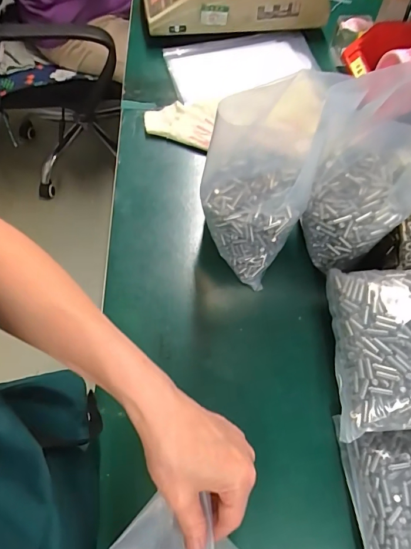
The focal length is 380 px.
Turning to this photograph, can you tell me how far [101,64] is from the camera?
3.320ft

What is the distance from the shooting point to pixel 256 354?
45.1 centimetres

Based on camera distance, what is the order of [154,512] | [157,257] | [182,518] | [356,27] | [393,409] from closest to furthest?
1. [182,518]
2. [154,512]
3. [393,409]
4. [157,257]
5. [356,27]

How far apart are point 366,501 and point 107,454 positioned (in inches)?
10.36

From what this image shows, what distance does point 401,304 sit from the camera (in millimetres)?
377

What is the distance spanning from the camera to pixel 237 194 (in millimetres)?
435

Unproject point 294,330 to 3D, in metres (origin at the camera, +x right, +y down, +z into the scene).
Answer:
(0.109, 0.069, 0.465)

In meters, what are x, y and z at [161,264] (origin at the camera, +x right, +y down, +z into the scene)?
(-0.058, -0.013, 0.495)

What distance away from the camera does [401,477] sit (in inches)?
14.15

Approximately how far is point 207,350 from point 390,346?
19.7 cm

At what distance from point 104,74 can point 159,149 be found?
1.873 feet

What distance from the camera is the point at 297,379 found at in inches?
17.38

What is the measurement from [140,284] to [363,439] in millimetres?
309

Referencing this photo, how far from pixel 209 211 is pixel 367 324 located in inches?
8.20

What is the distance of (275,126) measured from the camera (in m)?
0.425

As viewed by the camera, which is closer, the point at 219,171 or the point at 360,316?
the point at 360,316

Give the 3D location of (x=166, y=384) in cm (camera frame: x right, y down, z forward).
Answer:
(-2.7, 7.5, 26.0)

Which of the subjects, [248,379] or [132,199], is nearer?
[248,379]

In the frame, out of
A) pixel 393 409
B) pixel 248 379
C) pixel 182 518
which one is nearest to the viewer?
pixel 182 518

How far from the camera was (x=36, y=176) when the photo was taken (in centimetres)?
141.0

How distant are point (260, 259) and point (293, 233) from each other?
0.227 ft

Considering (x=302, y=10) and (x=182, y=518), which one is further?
(x=302, y=10)

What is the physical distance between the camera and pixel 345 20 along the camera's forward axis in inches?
24.94
